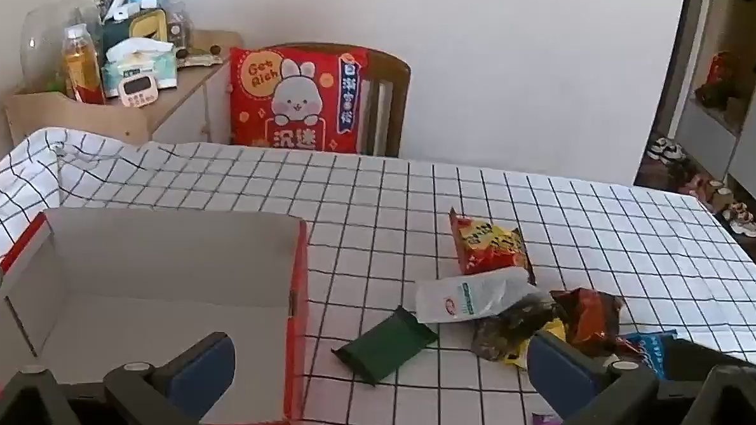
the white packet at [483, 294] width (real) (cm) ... 4.3
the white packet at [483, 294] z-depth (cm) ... 44.3
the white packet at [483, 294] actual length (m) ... 0.116
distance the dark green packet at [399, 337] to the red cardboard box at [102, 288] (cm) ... 31.5
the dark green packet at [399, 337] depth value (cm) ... 44.0
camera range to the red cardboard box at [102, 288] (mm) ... 441
